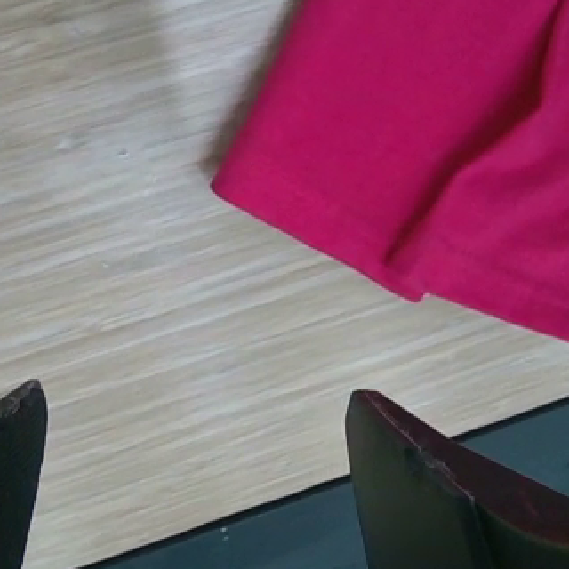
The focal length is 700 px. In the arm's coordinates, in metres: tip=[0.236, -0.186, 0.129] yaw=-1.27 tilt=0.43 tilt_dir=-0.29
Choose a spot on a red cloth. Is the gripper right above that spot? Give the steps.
Red cloth: at (521, 64)
Going straight down, the gripper lands at: (120, 198)
Error right in the picture: about 0.150 m
Error up in the picture: about 0.041 m
Picture right, in the arm's axes = (cos(yaw), sin(yaw)) = (cos(-1.27), sin(-1.27)) = (0.296, -0.955)
Picture up, in the arm's axes = (-sin(yaw), cos(yaw)) = (0.955, 0.296)
Move = error right * picture right + error up * picture up = 0.150 * (0.296, -0.955) + 0.041 * (0.955, 0.296) = (0.084, -0.131) m
New position = tip + move = (0.236, -0.186) + (0.084, -0.131) = (0.320, -0.317) m
Distance to move = sqrt(0.084^2 + (-0.131)^2) = 0.156 m
Lined up (within 0.02 m)? 0.156 >= 0.02, so no
